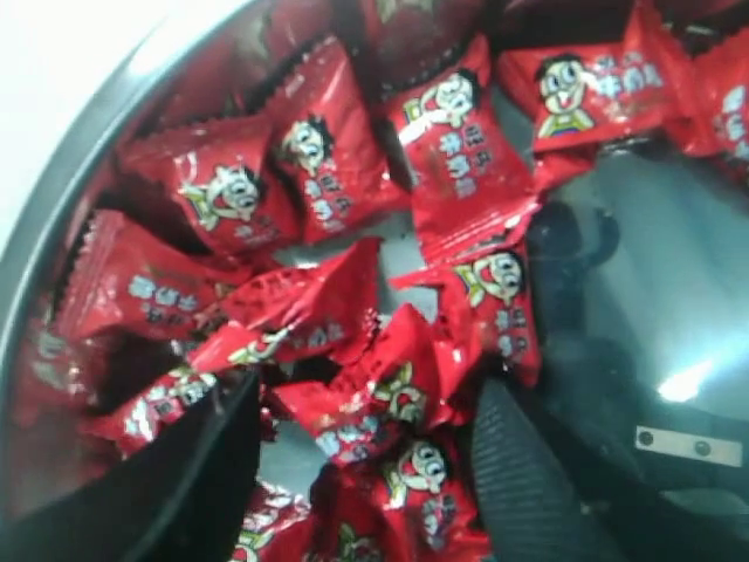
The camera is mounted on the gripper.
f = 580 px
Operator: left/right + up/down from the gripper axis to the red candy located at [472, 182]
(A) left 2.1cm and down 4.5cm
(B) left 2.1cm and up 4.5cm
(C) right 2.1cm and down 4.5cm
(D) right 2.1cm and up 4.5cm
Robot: D
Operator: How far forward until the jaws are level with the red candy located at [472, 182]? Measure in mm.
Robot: 13mm.
